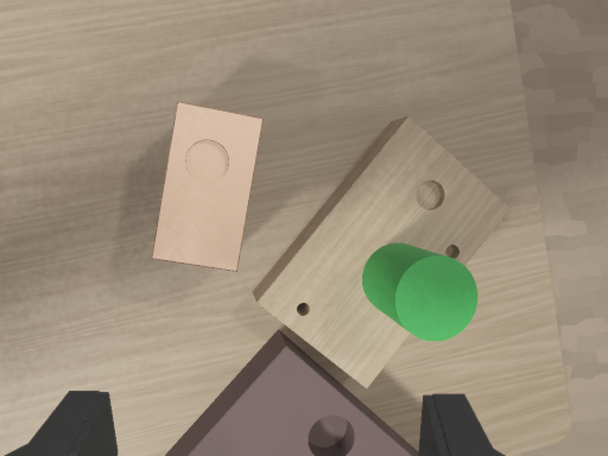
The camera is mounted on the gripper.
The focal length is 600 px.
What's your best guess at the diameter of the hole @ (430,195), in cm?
1.5
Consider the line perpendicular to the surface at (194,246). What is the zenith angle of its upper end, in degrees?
0
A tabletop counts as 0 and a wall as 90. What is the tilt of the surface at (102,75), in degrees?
0
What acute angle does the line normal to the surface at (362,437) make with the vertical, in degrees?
0
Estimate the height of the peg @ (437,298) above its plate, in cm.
5.2
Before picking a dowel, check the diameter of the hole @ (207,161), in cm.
1.7
